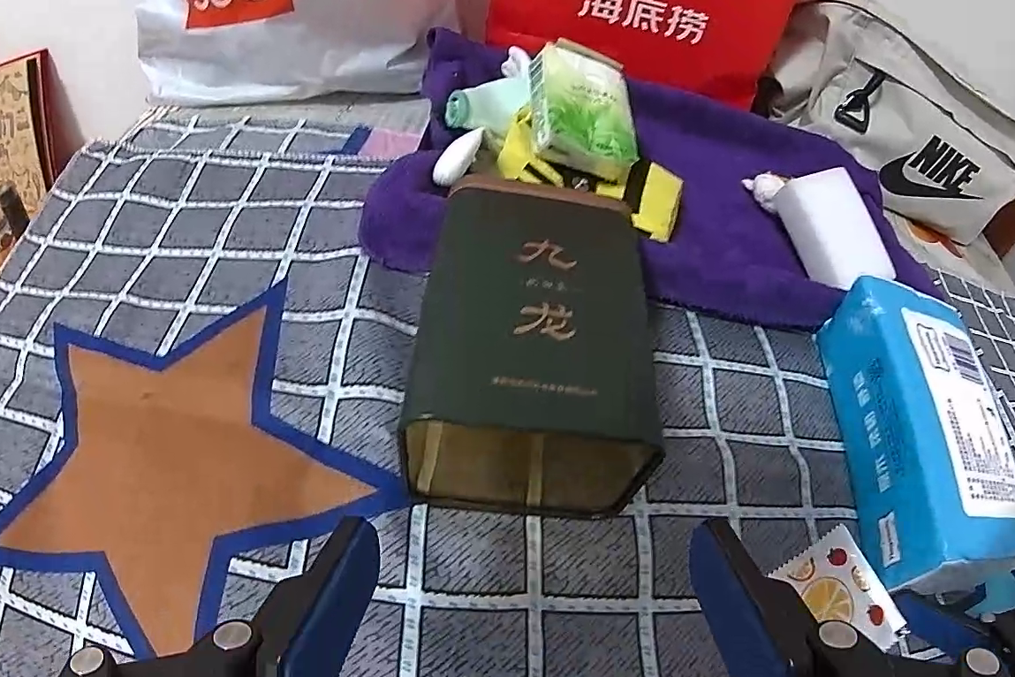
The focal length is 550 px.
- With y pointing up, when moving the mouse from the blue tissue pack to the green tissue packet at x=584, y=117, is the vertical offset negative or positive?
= positive
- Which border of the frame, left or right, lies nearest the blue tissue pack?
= right
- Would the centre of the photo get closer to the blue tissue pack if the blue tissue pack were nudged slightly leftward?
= yes
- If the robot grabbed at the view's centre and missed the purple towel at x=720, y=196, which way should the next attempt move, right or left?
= right
